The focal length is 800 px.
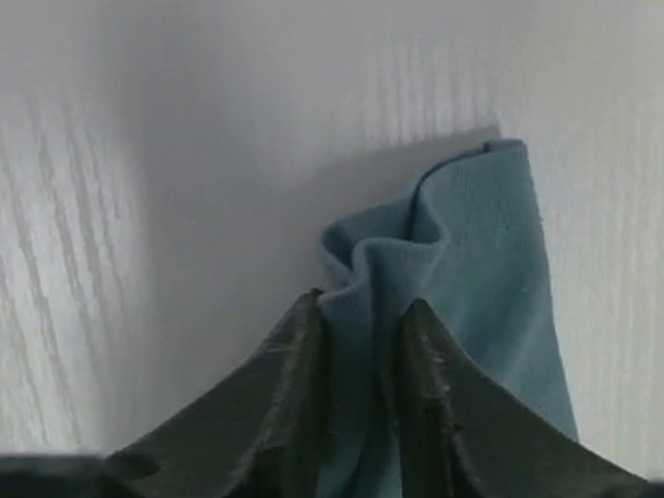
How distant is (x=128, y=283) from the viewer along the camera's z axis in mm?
150

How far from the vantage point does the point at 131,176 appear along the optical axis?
5.70 inches

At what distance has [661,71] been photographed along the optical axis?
0.509ft

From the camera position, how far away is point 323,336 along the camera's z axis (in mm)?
132

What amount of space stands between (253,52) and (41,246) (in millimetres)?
52

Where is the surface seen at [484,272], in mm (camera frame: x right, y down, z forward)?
(30, 4, 154)

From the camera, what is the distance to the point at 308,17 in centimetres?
14.2

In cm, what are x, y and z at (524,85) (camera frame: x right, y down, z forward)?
(3.7, -3.2, 15.2)

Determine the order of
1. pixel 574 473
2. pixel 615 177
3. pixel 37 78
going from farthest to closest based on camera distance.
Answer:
1. pixel 615 177
2. pixel 37 78
3. pixel 574 473

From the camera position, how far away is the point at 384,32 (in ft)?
0.474

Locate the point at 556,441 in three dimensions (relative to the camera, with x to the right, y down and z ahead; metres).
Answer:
(0.023, 0.020, 0.083)

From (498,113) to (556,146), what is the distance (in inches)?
0.56

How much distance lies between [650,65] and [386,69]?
5.4 cm

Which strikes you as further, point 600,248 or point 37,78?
point 600,248

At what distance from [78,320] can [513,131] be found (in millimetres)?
90

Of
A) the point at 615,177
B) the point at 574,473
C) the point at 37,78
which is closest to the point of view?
the point at 574,473

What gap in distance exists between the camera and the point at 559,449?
0.261 feet

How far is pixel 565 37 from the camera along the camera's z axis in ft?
0.492

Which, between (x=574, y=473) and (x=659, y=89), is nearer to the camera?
(x=574, y=473)

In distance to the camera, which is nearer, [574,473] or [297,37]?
[574,473]

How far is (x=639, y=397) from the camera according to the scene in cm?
17.6

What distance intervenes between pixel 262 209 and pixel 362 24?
1.52 inches

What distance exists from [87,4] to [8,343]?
6.3 cm
